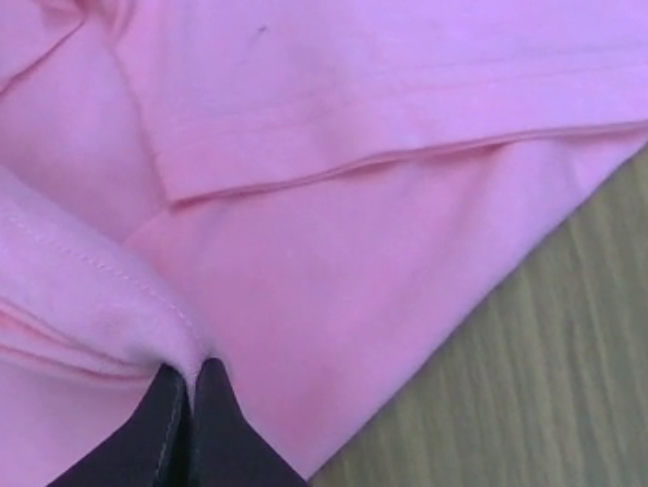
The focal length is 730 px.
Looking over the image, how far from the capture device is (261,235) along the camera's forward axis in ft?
0.724

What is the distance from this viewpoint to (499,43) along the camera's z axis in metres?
0.232

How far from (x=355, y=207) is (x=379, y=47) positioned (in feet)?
0.164

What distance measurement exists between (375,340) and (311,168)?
0.055m

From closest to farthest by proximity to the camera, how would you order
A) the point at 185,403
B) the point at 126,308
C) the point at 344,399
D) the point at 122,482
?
1. the point at 122,482
2. the point at 185,403
3. the point at 126,308
4. the point at 344,399

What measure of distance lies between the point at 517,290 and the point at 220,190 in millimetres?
93

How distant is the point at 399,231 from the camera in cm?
22.4

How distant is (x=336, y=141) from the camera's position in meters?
0.224

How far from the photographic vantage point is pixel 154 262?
0.215m

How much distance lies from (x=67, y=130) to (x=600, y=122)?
158 millimetres

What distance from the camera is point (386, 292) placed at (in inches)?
8.71

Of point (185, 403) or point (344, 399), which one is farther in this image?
point (344, 399)

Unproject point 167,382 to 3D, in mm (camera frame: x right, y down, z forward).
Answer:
(-28, 25, 127)

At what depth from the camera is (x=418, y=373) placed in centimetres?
22.0

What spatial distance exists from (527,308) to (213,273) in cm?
9.4

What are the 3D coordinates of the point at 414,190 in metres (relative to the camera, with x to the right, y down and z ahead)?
(0.026, -0.016, 0.226)

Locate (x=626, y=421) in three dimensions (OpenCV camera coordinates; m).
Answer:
(0.087, 0.052, 0.223)

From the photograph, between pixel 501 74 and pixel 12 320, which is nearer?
pixel 12 320

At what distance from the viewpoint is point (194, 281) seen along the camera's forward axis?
0.706 feet

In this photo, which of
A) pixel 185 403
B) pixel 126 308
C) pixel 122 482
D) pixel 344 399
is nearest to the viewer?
pixel 122 482

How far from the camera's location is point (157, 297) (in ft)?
0.484

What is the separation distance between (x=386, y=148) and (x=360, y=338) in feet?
0.185

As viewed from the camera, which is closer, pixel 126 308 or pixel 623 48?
pixel 126 308
